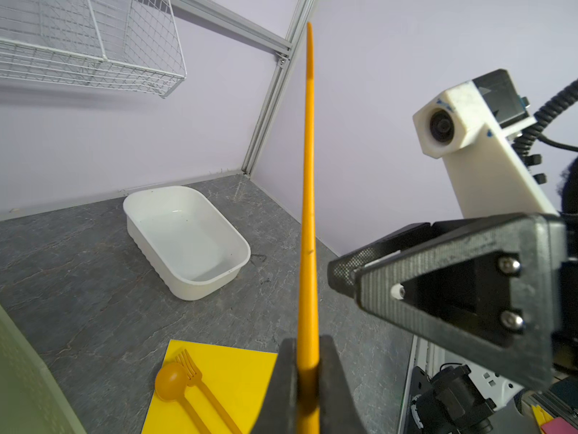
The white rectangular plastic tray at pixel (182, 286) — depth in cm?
41.5
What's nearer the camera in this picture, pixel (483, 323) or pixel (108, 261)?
pixel (483, 323)
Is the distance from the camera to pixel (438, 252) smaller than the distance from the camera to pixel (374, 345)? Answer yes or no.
yes
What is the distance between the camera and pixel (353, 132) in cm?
70.2
